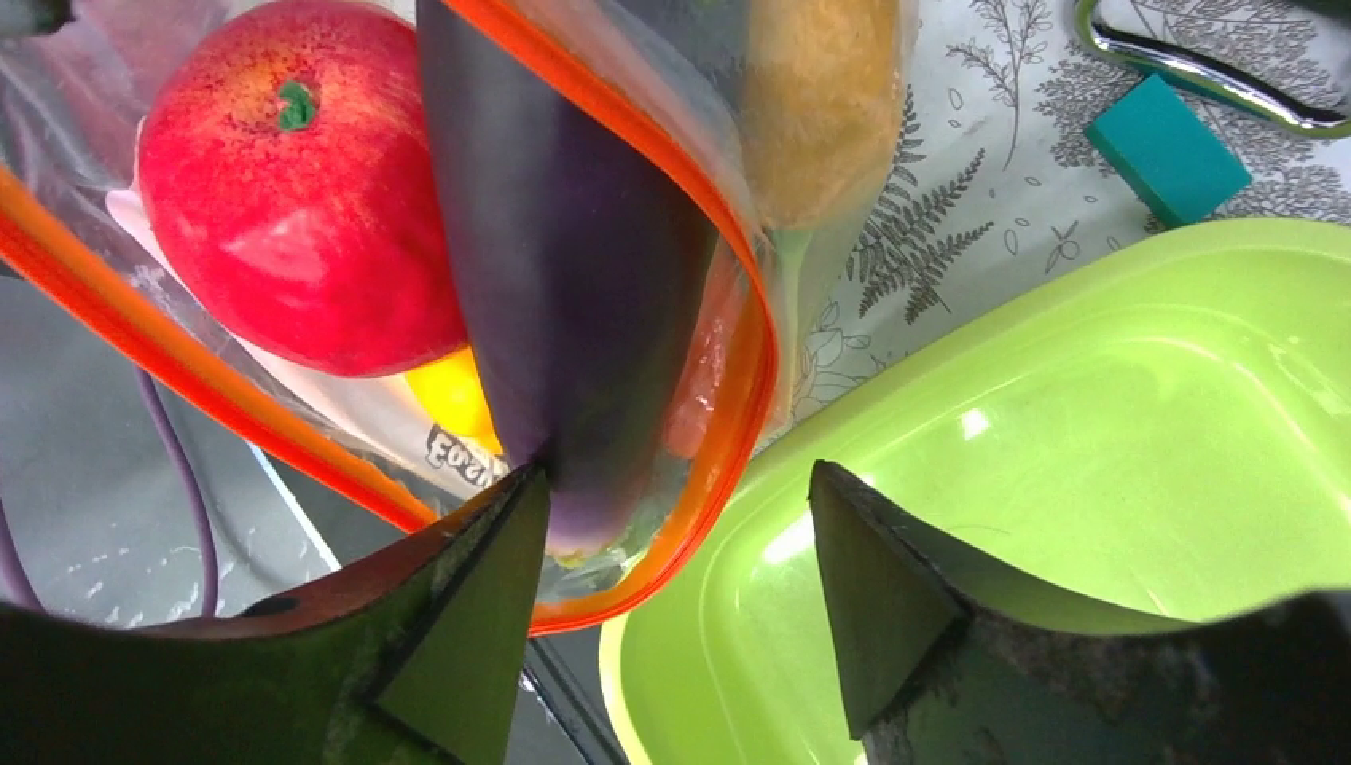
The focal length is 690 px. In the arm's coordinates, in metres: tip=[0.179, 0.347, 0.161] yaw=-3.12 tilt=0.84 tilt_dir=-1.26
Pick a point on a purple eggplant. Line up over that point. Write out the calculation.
Purple eggplant: at (579, 235)
Spot straight below the gripper: (790, 405)
Error right in the picture ≈ 0.000 m
Error up in the picture ≈ 0.044 m
Picture right, in the arm's axes = (cos(yaw), sin(yaw)) = (cos(-3.12), sin(-3.12)) = (-1.000, -0.022)
Picture up, in the arm's axes = (-sin(yaw), cos(yaw)) = (0.022, -1.000)
Move = error right × picture right + error up × picture up = 0.000 × (-1.000, -0.022) + 0.044 × (0.022, -1.000) = (0.001, -0.044) m
Target = tip + move = (0.179, 0.347) + (0.001, -0.044) = (0.180, 0.303) m
Length of the move = √(0.001² + (-0.044)²) = 0.044 m
Lined up before moving (within 0.02 m)? 0.044 ≥ 0.02, so no
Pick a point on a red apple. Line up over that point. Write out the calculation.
Red apple: at (284, 160)
Spot straight below the gripper: (790, 405)
Error right in the picture ≈ -0.056 m
Error up in the picture ≈ 0.060 m
Picture right, in the arm's axes = (cos(yaw), sin(yaw)) = (cos(-3.12), sin(-3.12)) = (-1.000, -0.022)
Picture up, in the arm's axes = (-sin(yaw), cos(yaw)) = (0.022, -1.000)
Move = error right × picture right + error up × picture up = -0.056 × (-1.000, -0.022) + 0.060 × (0.022, -1.000) = (0.057, -0.059) m
Target = tip + move = (0.179, 0.347) + (0.057, -0.059) = (0.236, 0.288) m
Length of the move = √(0.057² + (-0.059)²) = 0.082 m
Lined up before moving (within 0.02 m)? 0.082 ≥ 0.02, so no
